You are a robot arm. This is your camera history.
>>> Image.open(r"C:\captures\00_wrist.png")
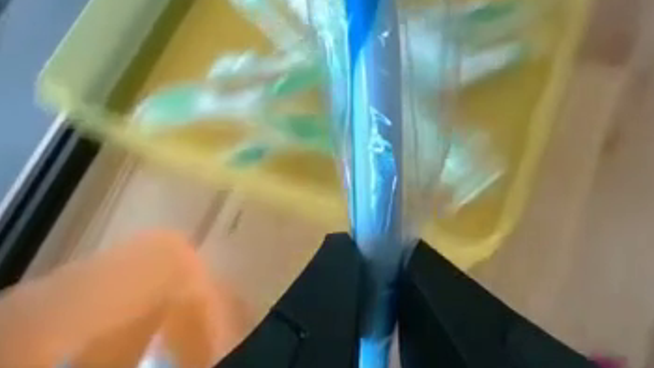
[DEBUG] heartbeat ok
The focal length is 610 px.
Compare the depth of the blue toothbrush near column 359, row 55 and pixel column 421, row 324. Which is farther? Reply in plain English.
The blue toothbrush near column 359, row 55 is the farther one.

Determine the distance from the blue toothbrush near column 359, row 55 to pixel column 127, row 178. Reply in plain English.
11.6 inches

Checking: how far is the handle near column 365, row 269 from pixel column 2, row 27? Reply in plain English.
I get 76.8 inches.

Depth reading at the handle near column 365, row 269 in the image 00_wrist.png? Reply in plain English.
It's roughly 3.8 inches from the lens.

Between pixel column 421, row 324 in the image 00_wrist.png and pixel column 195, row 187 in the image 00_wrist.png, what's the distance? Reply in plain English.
Close to 11.5 inches.

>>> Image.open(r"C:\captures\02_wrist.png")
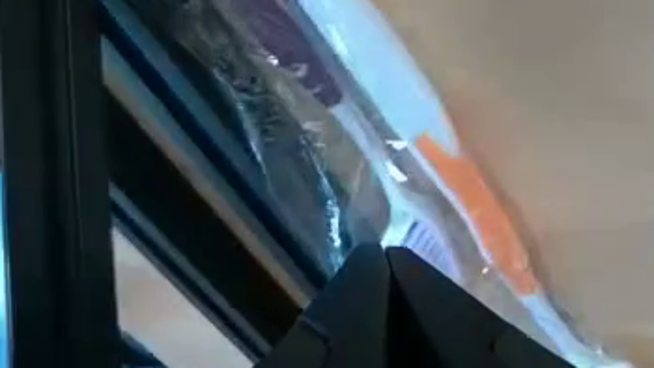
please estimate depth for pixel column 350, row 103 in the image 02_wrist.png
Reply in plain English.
It's roughly 5.4 inches from the lens.

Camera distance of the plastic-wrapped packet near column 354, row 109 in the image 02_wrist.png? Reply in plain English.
Looks like 5.4 inches.

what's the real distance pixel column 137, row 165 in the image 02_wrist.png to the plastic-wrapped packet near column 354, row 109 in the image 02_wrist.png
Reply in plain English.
It comes to 2.7 inches.

